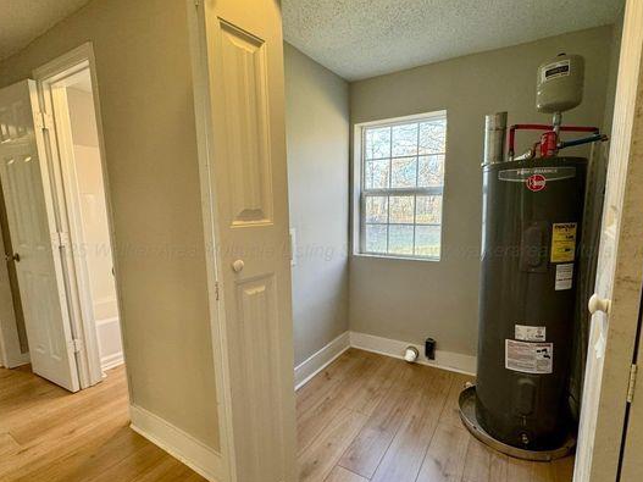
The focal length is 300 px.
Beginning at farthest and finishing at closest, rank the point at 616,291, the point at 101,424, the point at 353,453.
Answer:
the point at 101,424 > the point at 353,453 > the point at 616,291

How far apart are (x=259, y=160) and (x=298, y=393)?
1.78 m

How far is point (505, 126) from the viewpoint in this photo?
5.26 ft

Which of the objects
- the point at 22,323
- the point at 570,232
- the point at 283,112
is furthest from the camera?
the point at 22,323

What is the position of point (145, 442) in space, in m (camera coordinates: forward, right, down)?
(1.77, -0.99, 1.15)

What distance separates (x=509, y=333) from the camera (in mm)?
1496

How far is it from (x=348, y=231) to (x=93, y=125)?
235 centimetres

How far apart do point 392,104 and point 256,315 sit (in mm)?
2093

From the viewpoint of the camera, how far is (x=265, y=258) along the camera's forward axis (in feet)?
3.56

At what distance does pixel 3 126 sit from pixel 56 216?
78 cm

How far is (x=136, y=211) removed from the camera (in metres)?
1.61

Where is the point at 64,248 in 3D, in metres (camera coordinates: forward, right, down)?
(2.16, -1.70, 0.06)

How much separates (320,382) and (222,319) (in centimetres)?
159

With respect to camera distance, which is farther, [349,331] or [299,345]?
[349,331]

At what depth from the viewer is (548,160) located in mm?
1331

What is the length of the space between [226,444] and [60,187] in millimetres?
2049

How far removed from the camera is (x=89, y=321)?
2.28 metres

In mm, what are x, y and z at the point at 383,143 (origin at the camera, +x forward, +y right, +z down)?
(2636, 554, -840)

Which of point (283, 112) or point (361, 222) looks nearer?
point (283, 112)

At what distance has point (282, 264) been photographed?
3.81 ft

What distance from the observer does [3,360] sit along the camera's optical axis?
2.65 m

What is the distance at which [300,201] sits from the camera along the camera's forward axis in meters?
2.22

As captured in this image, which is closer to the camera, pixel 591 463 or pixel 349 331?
pixel 591 463
